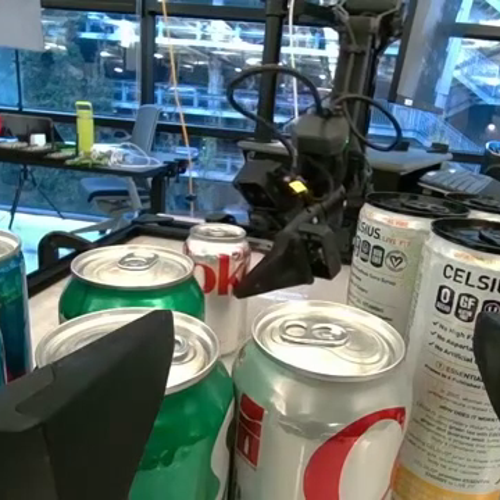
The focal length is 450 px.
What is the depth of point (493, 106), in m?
3.226
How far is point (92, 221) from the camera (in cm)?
351.0
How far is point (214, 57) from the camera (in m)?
3.315
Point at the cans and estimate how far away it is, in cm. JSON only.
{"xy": [322, 375], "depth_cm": 14.1}
